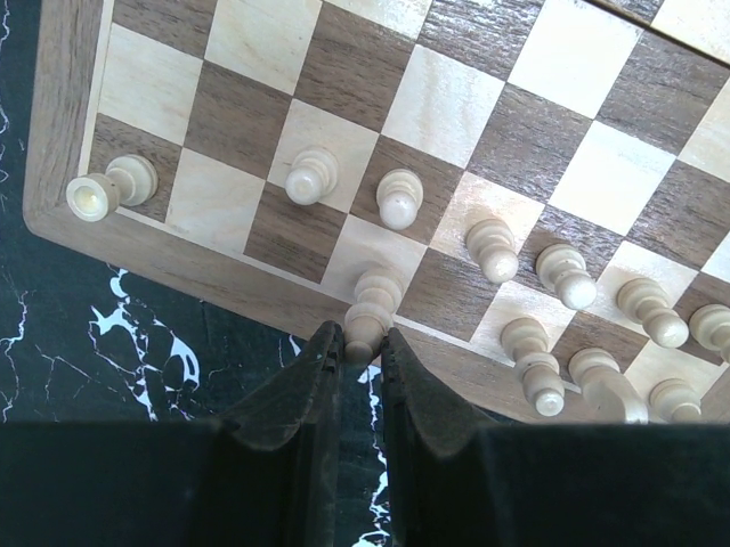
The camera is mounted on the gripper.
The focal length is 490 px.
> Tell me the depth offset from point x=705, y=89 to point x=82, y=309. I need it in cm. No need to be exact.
From the viewpoint, point x=82, y=309 is farther than point x=705, y=89 by approximately 8 cm.
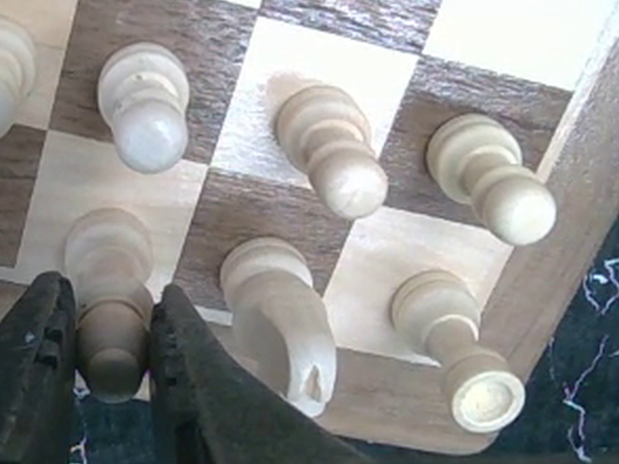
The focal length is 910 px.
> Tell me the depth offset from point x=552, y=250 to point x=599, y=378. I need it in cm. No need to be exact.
From the viewpoint, point x=599, y=378 is farther than point x=552, y=250 by approximately 5 cm.
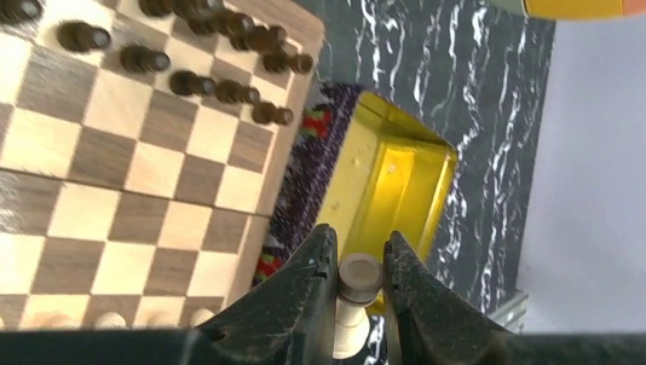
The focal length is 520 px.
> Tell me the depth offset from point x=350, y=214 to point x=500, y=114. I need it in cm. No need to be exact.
From the viewpoint, point x=500, y=114 is farther than point x=350, y=214 by approximately 19 cm.
